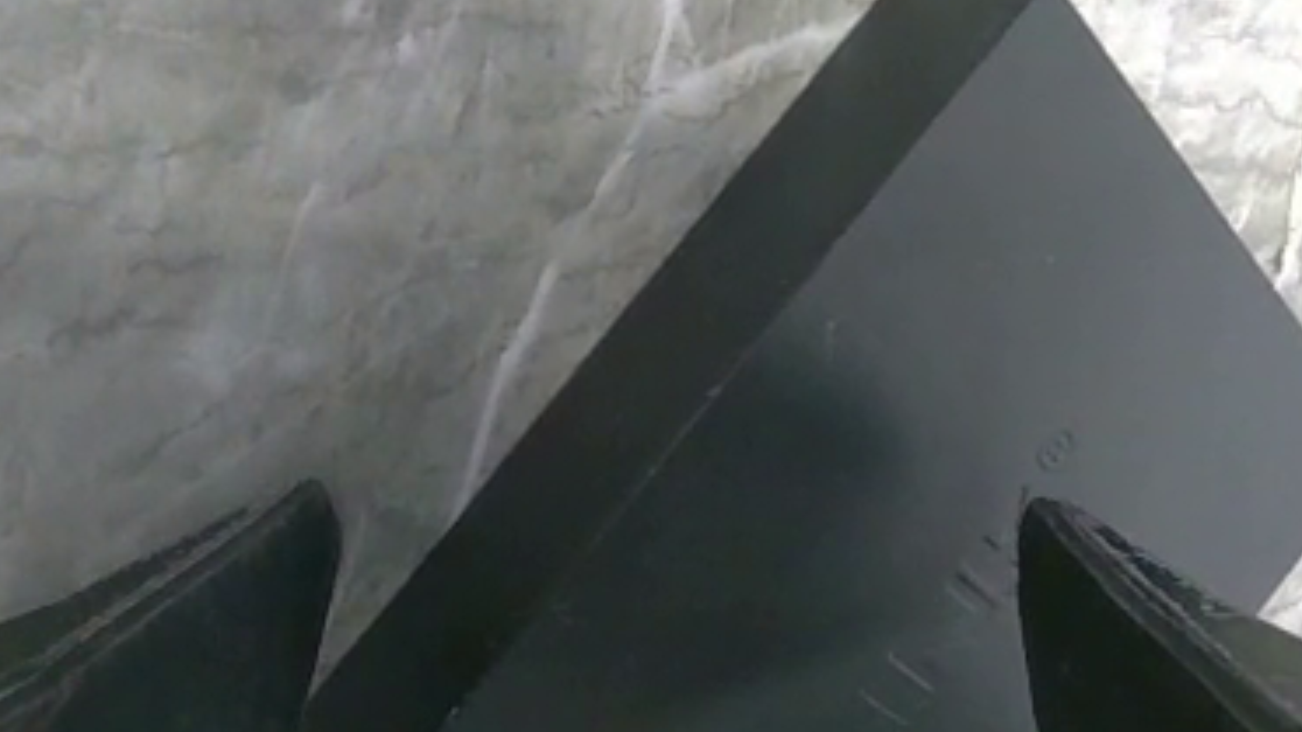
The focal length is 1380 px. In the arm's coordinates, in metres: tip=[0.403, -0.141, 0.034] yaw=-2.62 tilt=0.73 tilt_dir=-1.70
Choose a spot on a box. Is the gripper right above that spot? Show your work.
Box: at (831, 565)
Where the gripper would land: (665, 522)
Gap right in the image: about 0.019 m
Gap up in the image: about -0.007 m
Image right, in the arm's axes = (cos(yaw), sin(yaw)) = (cos(-2.62), sin(-2.62)) = (-0.867, -0.498)
Image up, in the arm's axes = (-sin(yaw), cos(yaw)) = (0.498, -0.867)
Move = gap right * image right + gap up * image up = 0.019 * (-0.867, -0.498) + (-0.007) * (0.498, -0.867) = (-0.020, -0.003) m
Target = tip + move = (0.403, -0.141) + (-0.020, -0.003) = (0.383, -0.144) m
Distance to move = sqrt((-0.020)^2 + (-0.003)^2) = 0.02022 m
Lined up (within 0.02 m)? 0.02022 >= 0.02, so no
